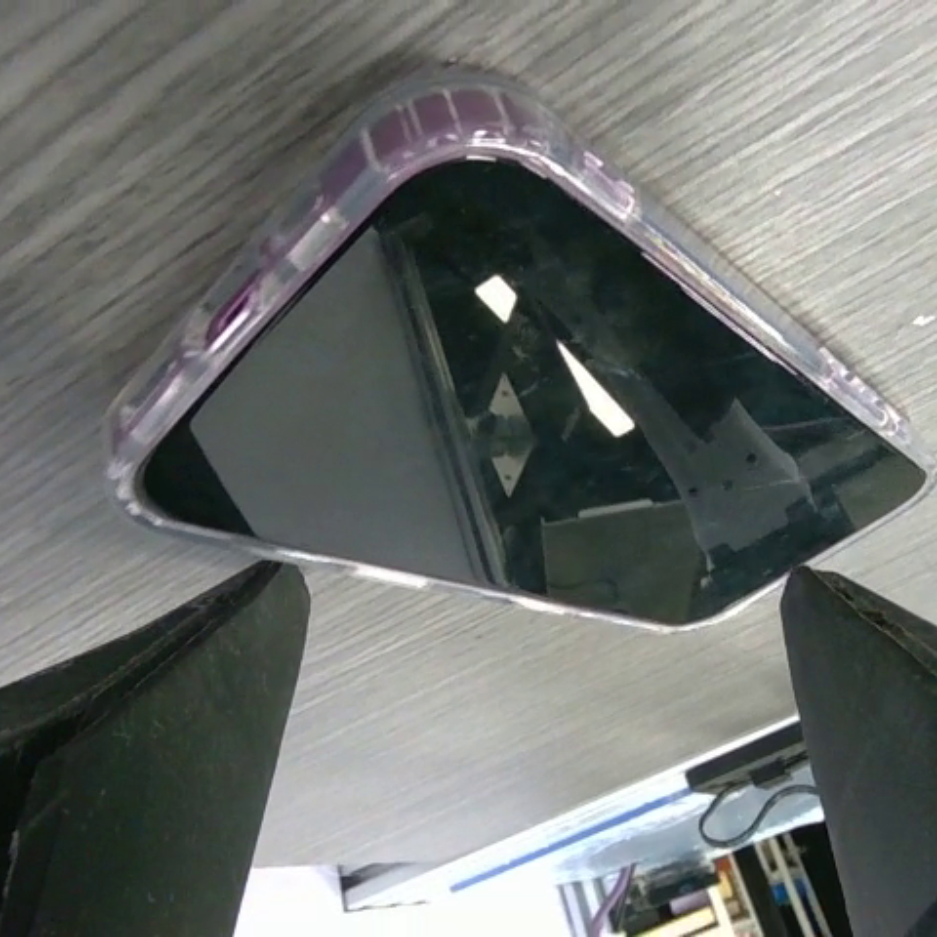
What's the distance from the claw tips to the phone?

1.9 in.

